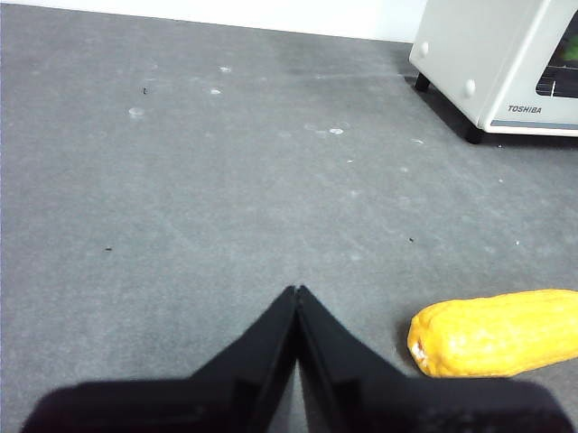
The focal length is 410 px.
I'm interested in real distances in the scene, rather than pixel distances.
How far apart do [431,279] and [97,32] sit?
534 mm

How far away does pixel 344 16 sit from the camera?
2.347 ft

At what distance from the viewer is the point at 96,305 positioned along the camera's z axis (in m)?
0.233

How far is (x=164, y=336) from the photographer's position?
225mm

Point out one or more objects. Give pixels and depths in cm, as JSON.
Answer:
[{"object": "corn cob", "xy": [501, 334], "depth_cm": 20.8}]

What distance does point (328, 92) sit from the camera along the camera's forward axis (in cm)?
52.2

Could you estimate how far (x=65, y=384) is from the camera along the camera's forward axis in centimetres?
19.7

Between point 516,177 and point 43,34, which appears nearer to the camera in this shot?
point 516,177

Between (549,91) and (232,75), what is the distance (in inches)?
13.94

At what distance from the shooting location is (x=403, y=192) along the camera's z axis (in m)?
0.371

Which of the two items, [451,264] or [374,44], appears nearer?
[451,264]

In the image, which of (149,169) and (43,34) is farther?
(43,34)

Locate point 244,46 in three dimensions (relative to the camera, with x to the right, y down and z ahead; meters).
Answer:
(-0.076, -0.251, 0.605)

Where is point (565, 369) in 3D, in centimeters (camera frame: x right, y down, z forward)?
(16.2, 9.2, 24.7)

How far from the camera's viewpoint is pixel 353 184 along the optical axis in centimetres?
37.0

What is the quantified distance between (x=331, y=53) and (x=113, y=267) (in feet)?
1.681

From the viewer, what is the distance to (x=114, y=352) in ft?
0.700

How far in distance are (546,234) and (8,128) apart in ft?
1.542
